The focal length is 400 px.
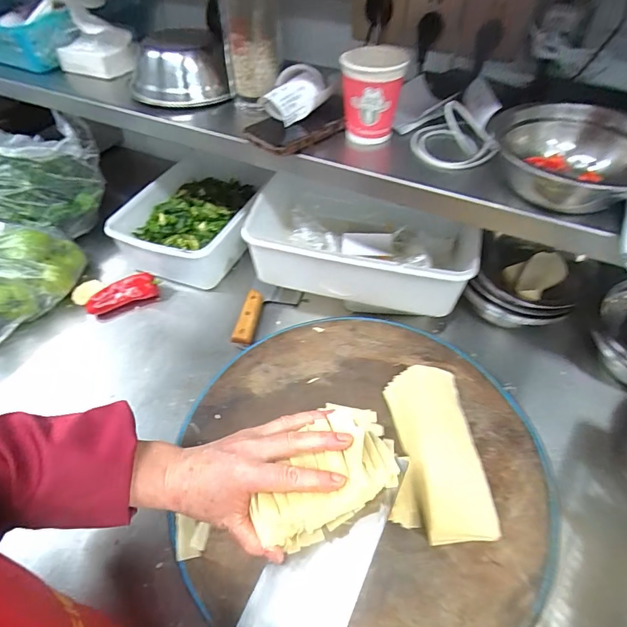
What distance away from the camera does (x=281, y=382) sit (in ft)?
1.736

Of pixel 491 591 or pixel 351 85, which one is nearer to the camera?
pixel 491 591

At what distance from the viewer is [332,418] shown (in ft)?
1.179

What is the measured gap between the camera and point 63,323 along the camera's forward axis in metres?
0.699

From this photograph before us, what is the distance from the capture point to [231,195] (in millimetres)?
825

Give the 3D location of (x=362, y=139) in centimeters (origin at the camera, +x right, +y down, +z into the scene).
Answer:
(6.2, -22.0, 51.0)

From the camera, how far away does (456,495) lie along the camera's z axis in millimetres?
409

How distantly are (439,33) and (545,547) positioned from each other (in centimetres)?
67.7

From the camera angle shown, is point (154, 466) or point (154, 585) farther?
point (154, 585)

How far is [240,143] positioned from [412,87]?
0.261m

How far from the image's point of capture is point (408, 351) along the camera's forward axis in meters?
0.556

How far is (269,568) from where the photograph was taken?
1.074 feet

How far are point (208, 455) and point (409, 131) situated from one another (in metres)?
0.450

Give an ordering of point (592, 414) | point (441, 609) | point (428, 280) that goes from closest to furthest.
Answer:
point (441, 609) < point (428, 280) < point (592, 414)

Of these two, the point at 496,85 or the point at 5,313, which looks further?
the point at 5,313

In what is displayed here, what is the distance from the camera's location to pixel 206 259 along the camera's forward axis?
0.760 meters

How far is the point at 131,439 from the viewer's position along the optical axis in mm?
336

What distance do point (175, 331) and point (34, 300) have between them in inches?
9.53

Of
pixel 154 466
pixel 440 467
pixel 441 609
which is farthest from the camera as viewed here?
pixel 440 467

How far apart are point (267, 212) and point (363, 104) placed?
0.786 feet

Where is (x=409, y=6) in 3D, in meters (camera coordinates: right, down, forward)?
(0.147, -0.473, 0.623)

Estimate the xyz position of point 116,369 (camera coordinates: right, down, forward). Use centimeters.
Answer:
(-31.4, 8.9, 64.3)

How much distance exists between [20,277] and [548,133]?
30.54 inches
